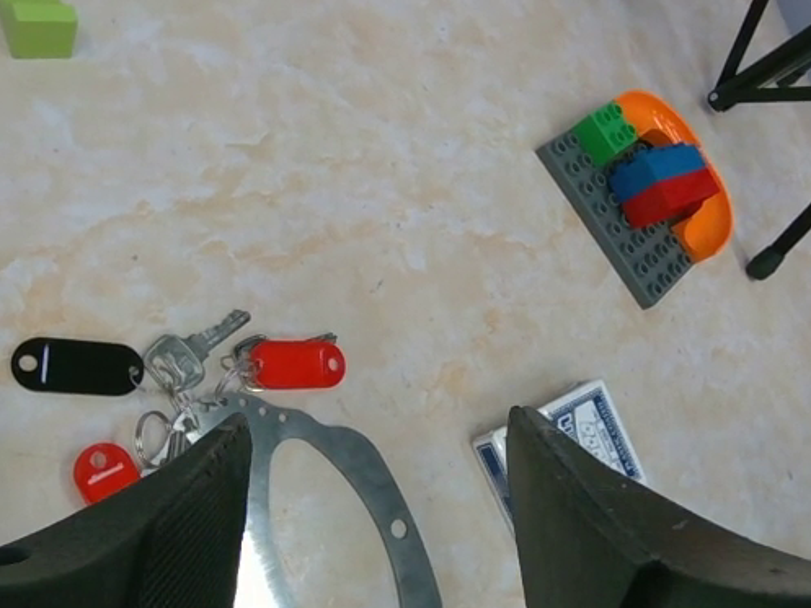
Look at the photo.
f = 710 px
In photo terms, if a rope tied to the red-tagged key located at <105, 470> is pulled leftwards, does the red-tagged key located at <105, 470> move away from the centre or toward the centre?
away from the centre

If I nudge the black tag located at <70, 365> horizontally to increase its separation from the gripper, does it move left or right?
left

